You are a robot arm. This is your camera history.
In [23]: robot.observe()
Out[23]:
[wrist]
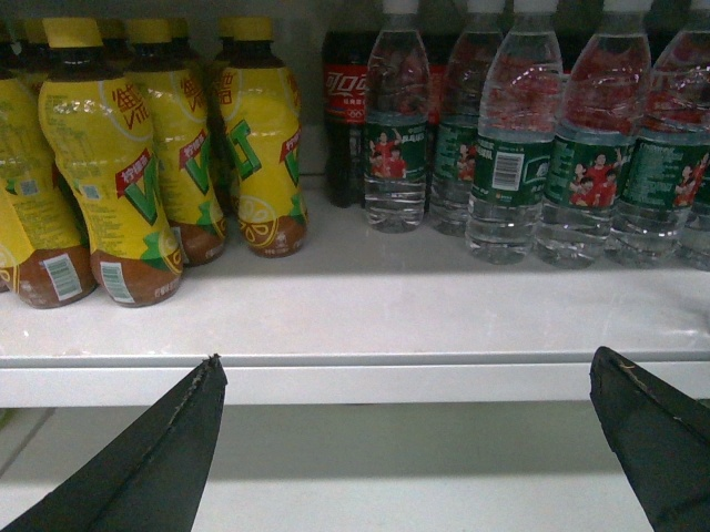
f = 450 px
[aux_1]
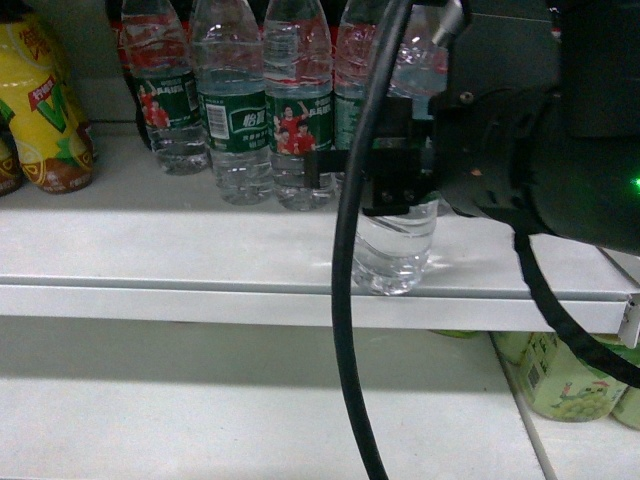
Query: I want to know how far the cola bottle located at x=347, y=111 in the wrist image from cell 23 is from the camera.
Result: 47.3 centimeters
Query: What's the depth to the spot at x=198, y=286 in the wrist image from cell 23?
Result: 39.0 centimeters
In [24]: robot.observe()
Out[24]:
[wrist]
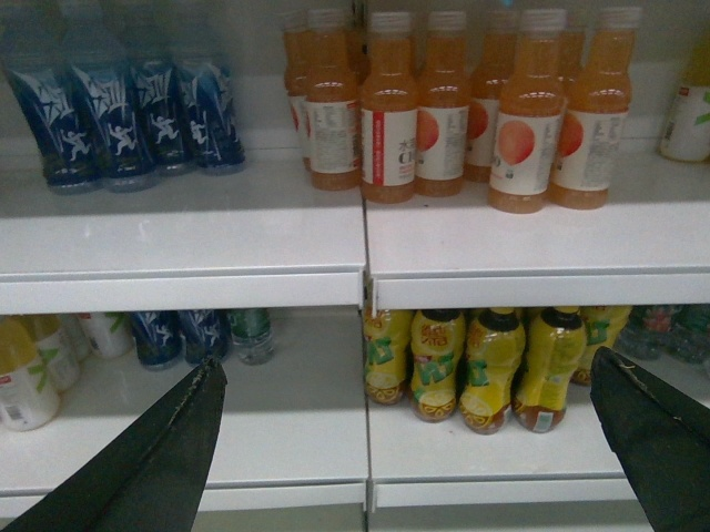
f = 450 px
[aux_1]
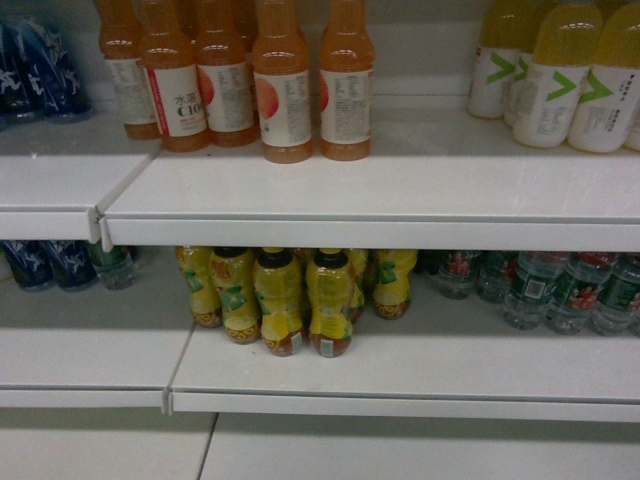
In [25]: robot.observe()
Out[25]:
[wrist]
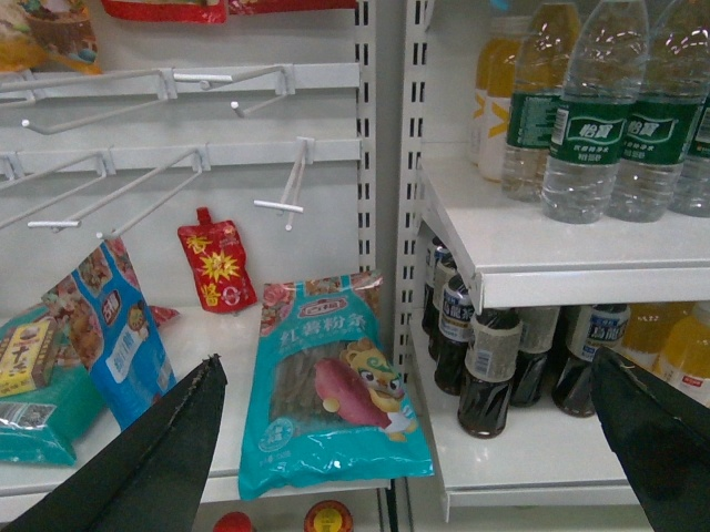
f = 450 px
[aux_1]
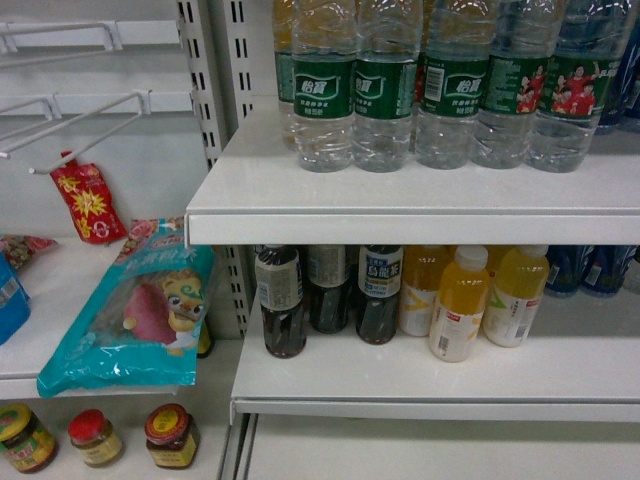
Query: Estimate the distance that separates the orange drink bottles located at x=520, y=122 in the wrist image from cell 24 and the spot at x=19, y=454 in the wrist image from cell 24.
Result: 73.2 centimeters
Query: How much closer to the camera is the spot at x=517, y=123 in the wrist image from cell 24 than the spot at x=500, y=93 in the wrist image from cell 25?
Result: 7.7 centimeters
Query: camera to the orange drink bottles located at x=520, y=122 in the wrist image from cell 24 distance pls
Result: 44.5 centimeters
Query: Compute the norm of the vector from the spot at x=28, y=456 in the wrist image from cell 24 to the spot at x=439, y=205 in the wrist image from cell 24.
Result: 61.4 centimeters
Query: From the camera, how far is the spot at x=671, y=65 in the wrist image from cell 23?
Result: 33.9 centimeters
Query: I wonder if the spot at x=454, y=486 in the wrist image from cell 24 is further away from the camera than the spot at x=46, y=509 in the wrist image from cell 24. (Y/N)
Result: Y
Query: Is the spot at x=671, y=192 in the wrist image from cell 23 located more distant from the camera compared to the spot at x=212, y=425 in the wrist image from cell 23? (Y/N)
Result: Y
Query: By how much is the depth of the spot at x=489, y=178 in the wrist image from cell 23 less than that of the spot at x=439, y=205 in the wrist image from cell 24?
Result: 13.2 centimeters
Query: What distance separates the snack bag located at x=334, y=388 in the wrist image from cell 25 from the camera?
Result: 53.0 centimeters
